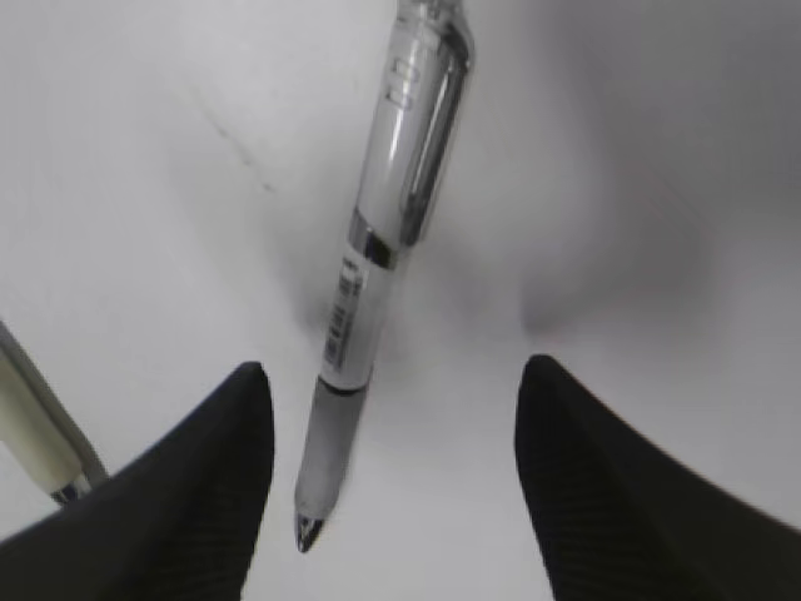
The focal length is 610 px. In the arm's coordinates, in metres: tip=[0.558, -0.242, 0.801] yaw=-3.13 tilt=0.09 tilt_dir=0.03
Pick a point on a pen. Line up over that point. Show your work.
Pen: at (429, 63)
Spot straight below the gripper: (404, 344)
Error right in the image ≈ 0.005 m
Error up in the image ≈ 0.062 m
Image right, in the arm's axes = (cos(yaw), sin(yaw)) = (cos(-3.13), sin(-3.13)) = (-1.000, -0.012)
Image up, in the arm's axes = (-sin(yaw), cos(yaw)) = (0.012, -1.000)
Move = error right · image right + error up · image up = 0.005 · (-1.000, -0.012) + 0.062 · (0.012, -1.000) = (-0.004, -0.062) m
New position = tip + move = (0.558, -0.242) + (-0.004, -0.062) = (0.554, -0.304) m
Length of the move = √((-0.004)² + (-0.062)²) = 0.062 m
Lined up already (within 0.02 m)? 0.062 ≥ 0.02, so no
